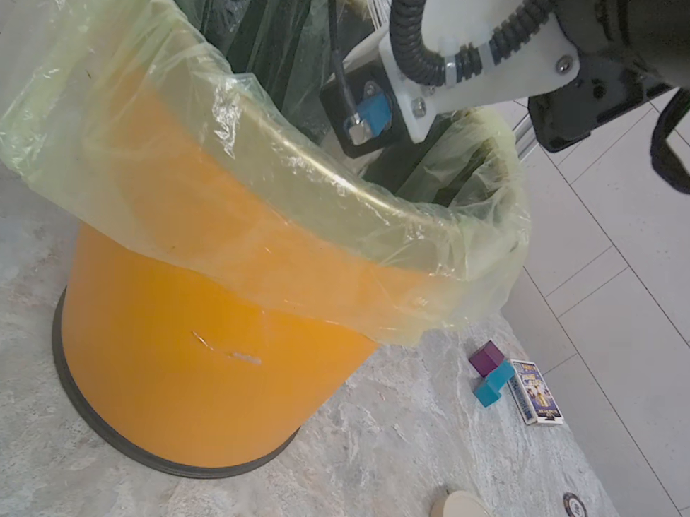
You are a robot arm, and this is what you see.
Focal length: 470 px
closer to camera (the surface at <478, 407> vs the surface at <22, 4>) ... The surface at <22, 4>
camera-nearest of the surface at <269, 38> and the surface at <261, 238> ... The surface at <261, 238>
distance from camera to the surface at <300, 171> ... 18.4 centimetres
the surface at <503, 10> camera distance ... 21.0 centimetres
